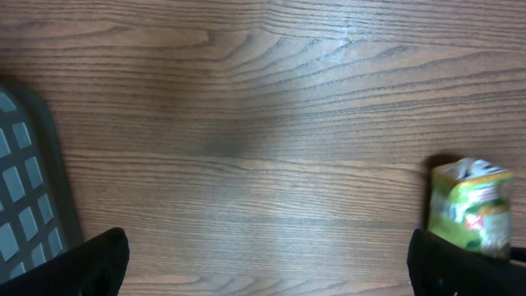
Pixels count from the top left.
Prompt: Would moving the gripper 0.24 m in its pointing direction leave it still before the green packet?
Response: No.

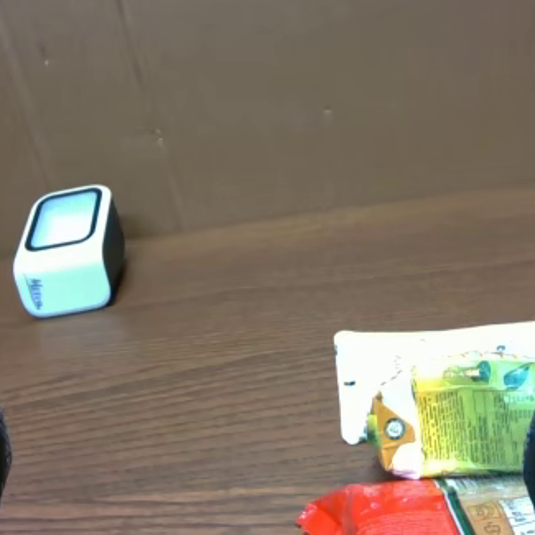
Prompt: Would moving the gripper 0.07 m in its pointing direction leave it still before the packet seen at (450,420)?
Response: Yes.

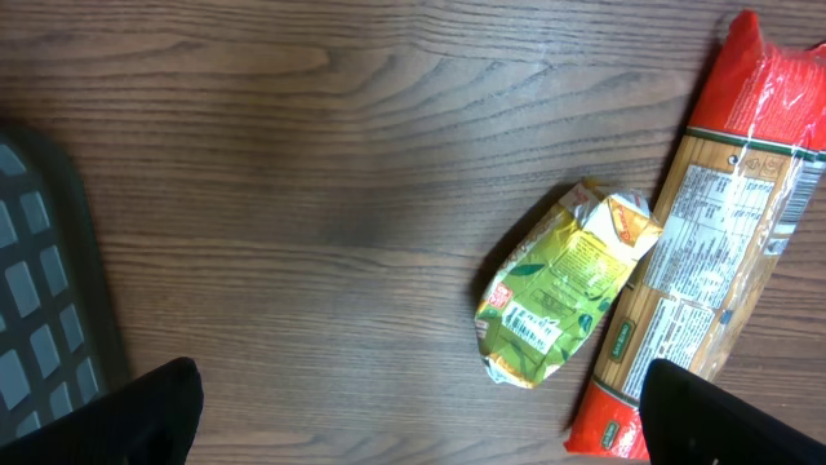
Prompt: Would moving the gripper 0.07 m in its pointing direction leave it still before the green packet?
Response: Yes.

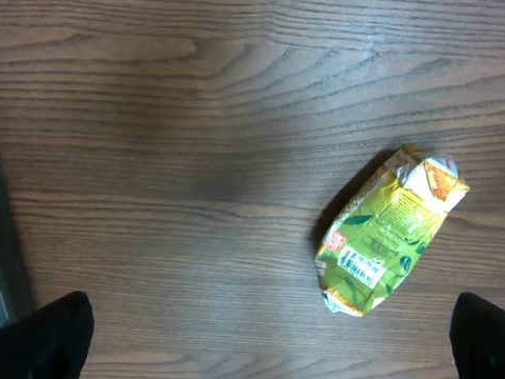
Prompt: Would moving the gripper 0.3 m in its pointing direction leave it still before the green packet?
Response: No.

